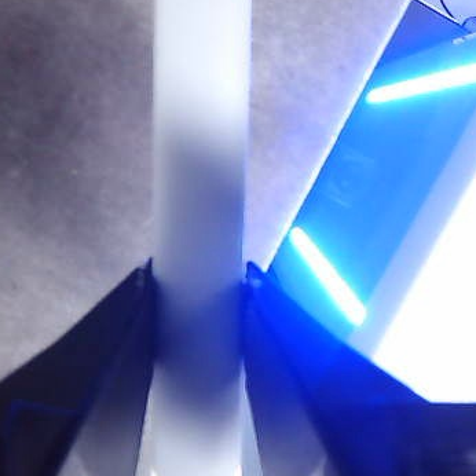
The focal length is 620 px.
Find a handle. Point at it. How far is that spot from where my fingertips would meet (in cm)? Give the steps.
Where the fingertips would meet: at (197, 283), depth ≈ 13.3 cm
Handle: at (200, 101), depth ≈ 11.0 cm
Ahead = object depth - fingertip depth = 11.0 - 13.3 = -2.3 cm
Right of the fingertips ≈ 0.1 cm
Down from the fingertips ≈ -3.7 cm
Total distance = sqrt(ahead^2 + right^2 + down^2) = sqrt((-2.3)^2 + 0.1^2 + (-3.7)^2) = 4.4 cm
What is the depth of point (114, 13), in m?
0.202
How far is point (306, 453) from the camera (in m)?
0.083
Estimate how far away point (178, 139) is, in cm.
11.2
